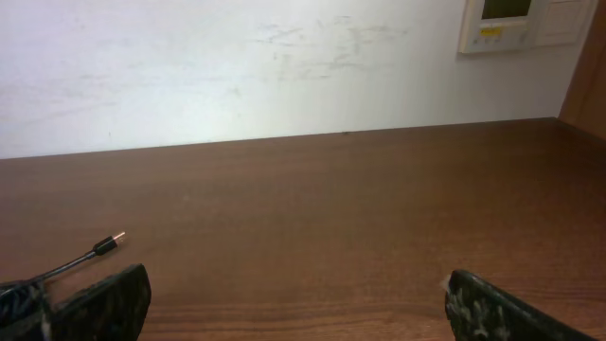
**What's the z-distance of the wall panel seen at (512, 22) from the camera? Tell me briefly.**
The distance between the lens and the wall panel seen at (512, 22) is 533mm.

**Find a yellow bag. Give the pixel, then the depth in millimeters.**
The camera can't see the yellow bag from here.

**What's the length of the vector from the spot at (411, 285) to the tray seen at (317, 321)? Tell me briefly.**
This photo doesn't show any tray.

